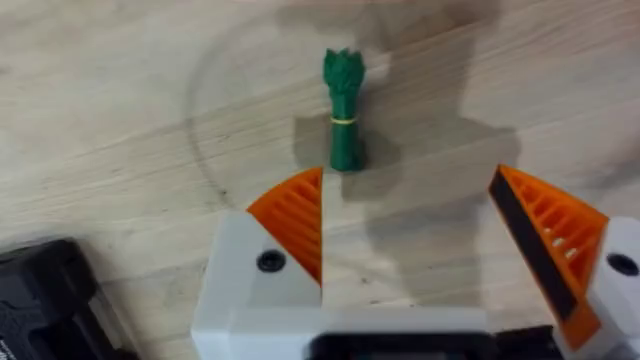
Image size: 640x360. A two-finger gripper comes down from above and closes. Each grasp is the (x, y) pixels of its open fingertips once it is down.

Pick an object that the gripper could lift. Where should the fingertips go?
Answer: [[320, 113], [371, 114]]

